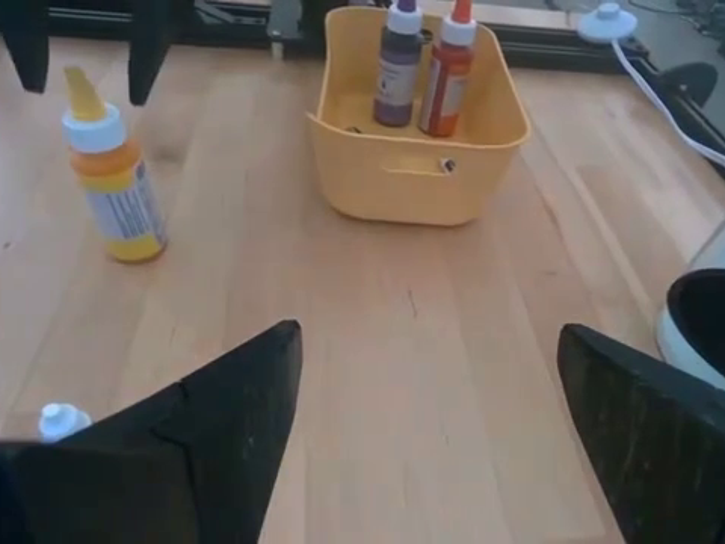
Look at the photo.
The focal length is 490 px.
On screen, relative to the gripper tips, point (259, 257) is higher.
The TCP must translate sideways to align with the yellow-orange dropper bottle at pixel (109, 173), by 15.7 cm to the left.
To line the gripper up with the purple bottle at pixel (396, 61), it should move 0.3 cm to the left and 7.3 cm up.
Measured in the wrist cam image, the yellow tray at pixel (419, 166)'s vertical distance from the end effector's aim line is 0.9 cm up.
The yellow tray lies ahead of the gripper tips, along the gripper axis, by 20.9 cm.
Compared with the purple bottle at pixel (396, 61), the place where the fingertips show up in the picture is lower.
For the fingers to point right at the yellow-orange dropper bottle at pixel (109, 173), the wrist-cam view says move up.
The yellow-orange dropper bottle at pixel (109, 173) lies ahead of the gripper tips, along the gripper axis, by 16.4 cm.
